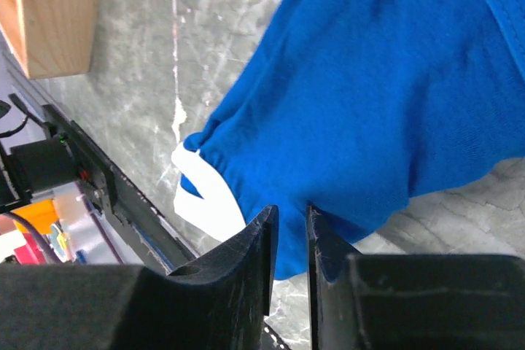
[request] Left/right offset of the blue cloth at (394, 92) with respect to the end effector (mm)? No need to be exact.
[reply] Right by 34 millimeters.
